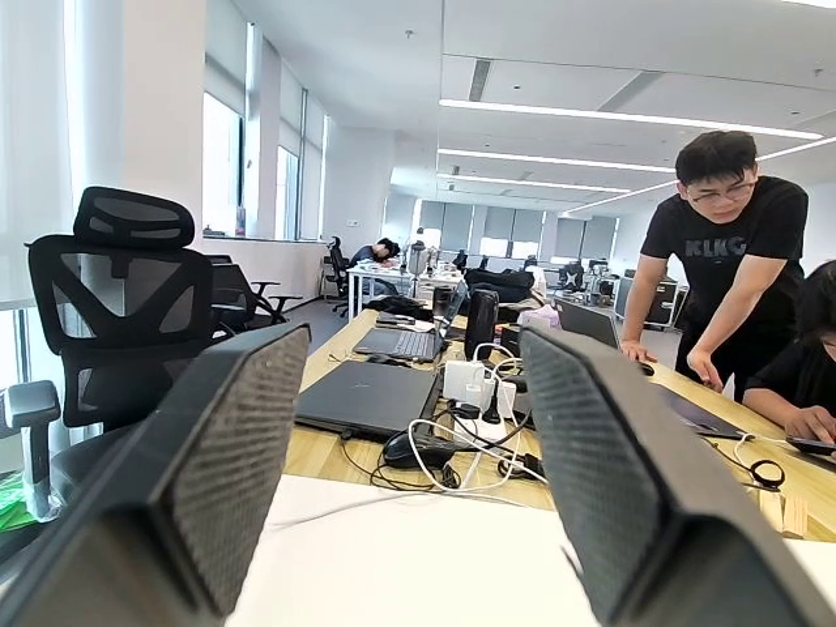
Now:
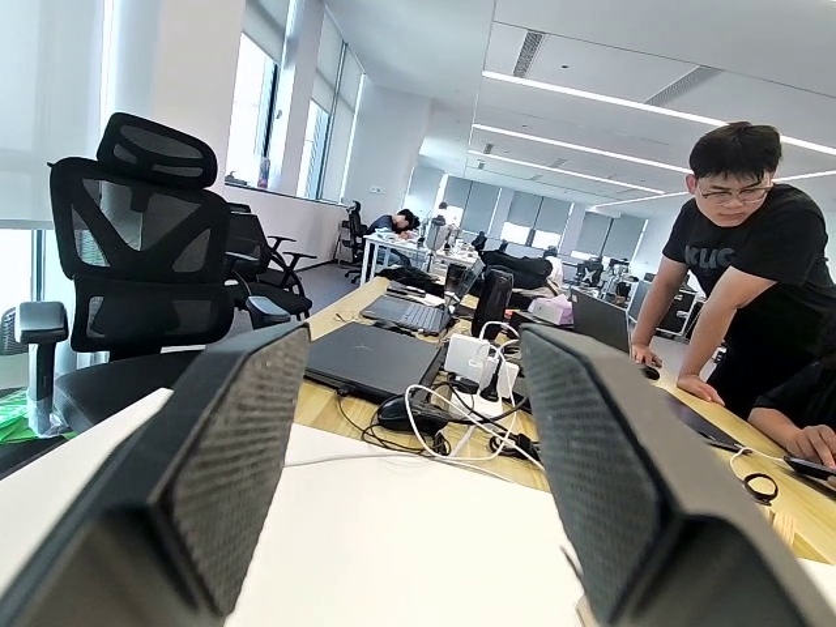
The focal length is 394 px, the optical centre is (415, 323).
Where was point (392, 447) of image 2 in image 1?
[402, 487]
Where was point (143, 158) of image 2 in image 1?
[119, 227]
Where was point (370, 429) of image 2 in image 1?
[378, 471]
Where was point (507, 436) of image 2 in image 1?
[514, 459]
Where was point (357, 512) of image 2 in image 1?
[375, 562]
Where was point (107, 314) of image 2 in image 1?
[97, 384]
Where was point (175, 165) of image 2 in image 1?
[152, 229]
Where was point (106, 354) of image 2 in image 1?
[99, 426]
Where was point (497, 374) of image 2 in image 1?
[495, 395]
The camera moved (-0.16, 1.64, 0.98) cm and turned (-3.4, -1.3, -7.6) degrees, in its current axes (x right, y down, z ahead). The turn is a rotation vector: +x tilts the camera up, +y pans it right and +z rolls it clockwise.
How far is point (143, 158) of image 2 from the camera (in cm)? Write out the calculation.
Same point in image 1: (119, 227)
Lens distortion: small
With the camera's turn undone = (119, 227) rotated by (3.4, 1.3, 7.6) degrees = (144, 166)
Shift in y = 166 - 158 = 8 px, too small to triangulate
Estimated depth ~ 111.8 cm
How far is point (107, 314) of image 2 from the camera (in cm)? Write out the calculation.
Same point in image 1: (97, 384)
Lens distortion: small
With the camera's turn undone = (97, 384) rotated by (3.4, 1.3, 7.6) degrees = (109, 319)
Shift in y = 319 - 314 = 5 px, too small to triangulate
Estimated depth ~ 112.4 cm
